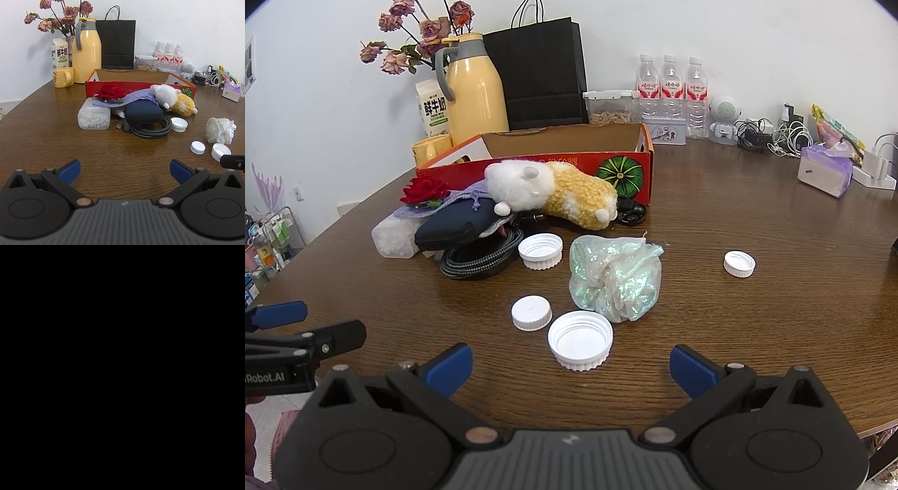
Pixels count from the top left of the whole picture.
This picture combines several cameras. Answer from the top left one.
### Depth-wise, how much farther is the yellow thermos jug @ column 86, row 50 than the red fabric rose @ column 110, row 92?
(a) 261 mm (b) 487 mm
(a)

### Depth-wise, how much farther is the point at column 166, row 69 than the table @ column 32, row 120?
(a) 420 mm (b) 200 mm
(a)

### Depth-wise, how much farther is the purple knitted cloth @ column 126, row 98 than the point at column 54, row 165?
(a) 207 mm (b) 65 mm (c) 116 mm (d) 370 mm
(c)

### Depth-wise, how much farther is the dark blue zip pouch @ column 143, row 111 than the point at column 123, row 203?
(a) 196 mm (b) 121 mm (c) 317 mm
(a)

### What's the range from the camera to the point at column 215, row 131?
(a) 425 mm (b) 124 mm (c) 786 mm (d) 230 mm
(d)

